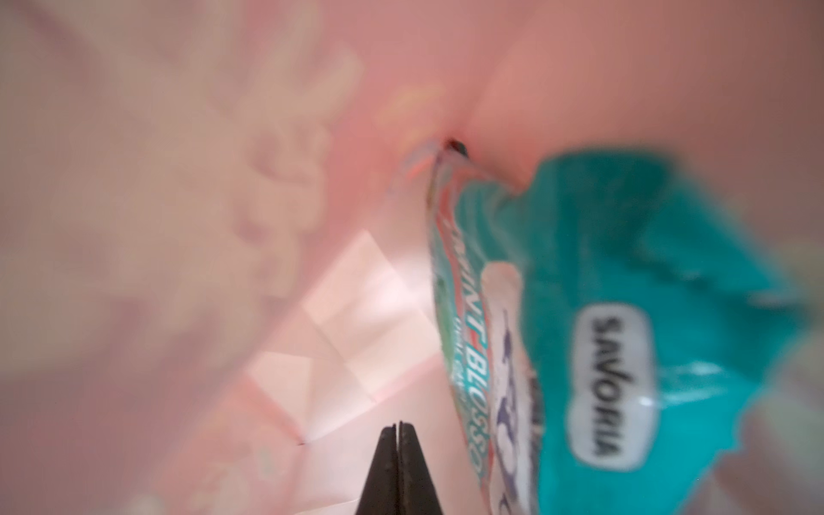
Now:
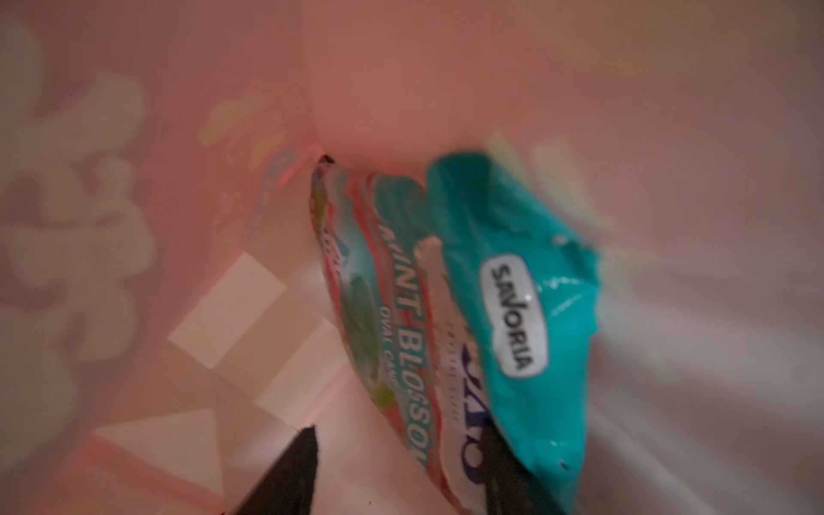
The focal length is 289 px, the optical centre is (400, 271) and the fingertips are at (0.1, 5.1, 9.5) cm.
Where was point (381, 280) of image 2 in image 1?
[456, 291]
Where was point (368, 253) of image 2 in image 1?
[447, 260]
